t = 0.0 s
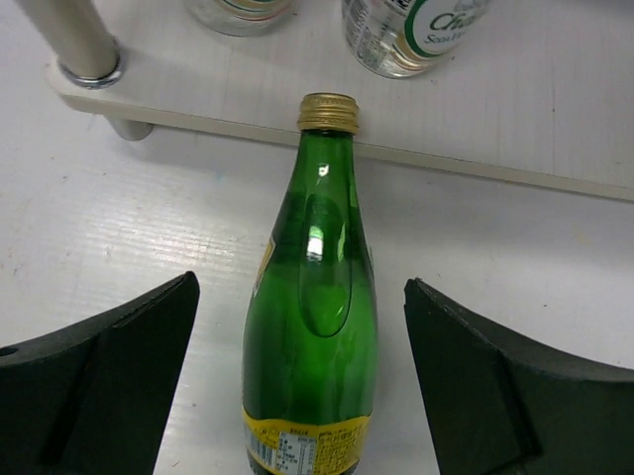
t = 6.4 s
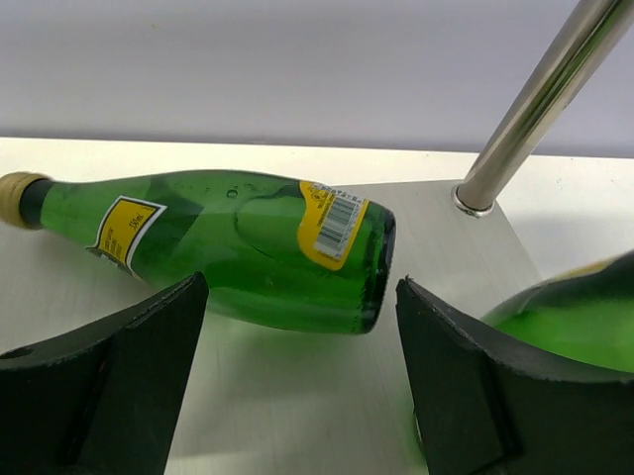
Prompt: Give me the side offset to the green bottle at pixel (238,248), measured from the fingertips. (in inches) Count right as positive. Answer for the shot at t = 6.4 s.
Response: -0.9

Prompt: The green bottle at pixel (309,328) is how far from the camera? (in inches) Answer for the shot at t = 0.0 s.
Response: 6.5

